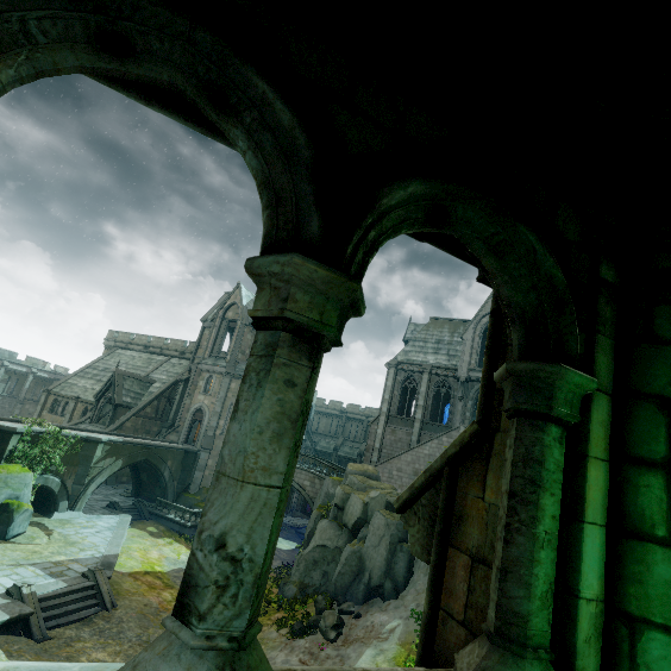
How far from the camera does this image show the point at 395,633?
1547cm

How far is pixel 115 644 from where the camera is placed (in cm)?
1379

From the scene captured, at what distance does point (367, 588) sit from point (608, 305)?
20.2 metres

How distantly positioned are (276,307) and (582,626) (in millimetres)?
1900

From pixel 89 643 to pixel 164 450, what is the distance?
17777 millimetres

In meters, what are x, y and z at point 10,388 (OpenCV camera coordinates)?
(-44.62, 7.29, 52.28)

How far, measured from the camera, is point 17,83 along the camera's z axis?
1269mm

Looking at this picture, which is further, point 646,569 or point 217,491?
point 646,569

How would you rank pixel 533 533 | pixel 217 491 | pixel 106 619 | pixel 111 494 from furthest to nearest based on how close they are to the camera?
pixel 111 494 → pixel 106 619 → pixel 533 533 → pixel 217 491

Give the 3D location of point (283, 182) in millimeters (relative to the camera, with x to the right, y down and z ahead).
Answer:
(-198, -584, 1479)

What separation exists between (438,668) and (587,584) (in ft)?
3.15

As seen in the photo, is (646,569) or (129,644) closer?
(646,569)

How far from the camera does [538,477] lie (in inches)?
67.4

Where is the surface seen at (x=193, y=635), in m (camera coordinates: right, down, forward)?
(-0.41, 0.87, 1.07)

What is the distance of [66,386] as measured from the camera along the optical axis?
139ft

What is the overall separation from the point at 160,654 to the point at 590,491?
1868 millimetres

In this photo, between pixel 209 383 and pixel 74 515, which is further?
pixel 209 383

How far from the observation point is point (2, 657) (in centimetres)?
1129

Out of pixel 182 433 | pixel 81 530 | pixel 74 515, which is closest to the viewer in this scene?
pixel 81 530

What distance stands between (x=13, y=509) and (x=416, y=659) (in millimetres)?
24471

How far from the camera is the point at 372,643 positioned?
15177 millimetres

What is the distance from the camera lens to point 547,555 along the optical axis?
5.40 feet

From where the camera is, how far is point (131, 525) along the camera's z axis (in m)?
27.4
